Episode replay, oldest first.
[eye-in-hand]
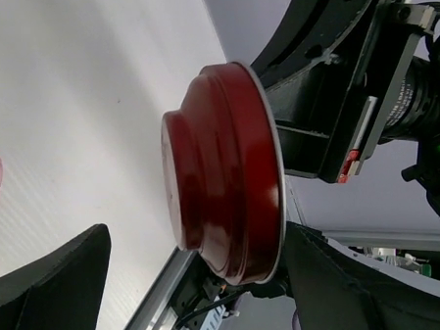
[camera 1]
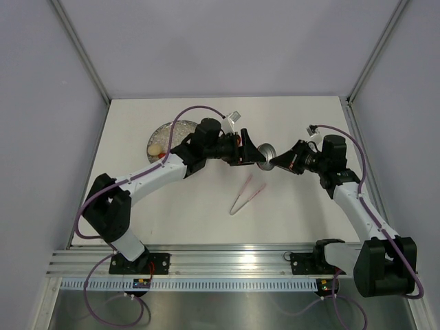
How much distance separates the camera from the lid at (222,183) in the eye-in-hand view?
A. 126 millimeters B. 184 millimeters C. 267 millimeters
A.
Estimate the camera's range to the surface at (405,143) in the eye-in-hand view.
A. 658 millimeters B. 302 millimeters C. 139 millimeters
A.
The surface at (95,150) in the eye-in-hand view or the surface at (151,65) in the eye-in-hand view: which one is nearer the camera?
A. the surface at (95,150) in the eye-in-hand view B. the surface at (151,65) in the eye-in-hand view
A.
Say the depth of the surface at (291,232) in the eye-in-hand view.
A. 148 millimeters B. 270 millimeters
A.
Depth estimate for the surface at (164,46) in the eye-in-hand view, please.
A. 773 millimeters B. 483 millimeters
B.
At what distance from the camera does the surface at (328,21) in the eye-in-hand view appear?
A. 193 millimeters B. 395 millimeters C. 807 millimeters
A.
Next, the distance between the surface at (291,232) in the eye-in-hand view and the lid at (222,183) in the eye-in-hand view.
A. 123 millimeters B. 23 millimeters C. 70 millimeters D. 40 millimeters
D.
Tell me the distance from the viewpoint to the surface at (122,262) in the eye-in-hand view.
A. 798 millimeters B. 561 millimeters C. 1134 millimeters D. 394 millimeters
D.
